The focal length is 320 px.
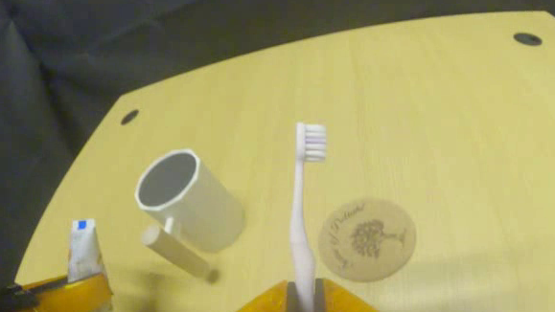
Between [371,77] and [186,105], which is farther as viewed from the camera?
[186,105]

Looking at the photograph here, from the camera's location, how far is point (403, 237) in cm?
26.8

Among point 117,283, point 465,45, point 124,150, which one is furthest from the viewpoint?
point 124,150

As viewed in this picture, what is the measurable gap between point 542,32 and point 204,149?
72.6 cm

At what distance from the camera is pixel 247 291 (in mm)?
281

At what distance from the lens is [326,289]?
133 mm

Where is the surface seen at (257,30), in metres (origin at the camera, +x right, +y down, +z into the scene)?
(-0.054, -0.347, 0.690)

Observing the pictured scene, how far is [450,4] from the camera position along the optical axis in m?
0.497

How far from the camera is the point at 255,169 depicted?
1.375ft

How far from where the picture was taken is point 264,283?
28.3 cm

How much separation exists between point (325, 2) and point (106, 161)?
632mm

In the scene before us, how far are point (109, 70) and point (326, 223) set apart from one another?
906 millimetres

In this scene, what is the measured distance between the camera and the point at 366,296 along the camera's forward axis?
241mm

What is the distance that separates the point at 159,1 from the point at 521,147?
83.7 cm

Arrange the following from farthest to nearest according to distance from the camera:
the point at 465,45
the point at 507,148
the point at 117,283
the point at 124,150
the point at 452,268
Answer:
the point at 124,150
the point at 465,45
the point at 117,283
the point at 507,148
the point at 452,268

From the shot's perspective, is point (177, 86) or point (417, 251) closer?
point (417, 251)

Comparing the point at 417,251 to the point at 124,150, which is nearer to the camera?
the point at 417,251

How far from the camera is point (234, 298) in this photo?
0.917 ft

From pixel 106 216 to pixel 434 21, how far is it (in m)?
0.812

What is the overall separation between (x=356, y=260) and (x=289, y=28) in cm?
60.7

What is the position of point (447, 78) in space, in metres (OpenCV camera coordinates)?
(0.266, -0.141, 0.420)

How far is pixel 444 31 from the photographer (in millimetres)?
528

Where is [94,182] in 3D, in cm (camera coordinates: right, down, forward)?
(-40.3, 6.4, 58.5)
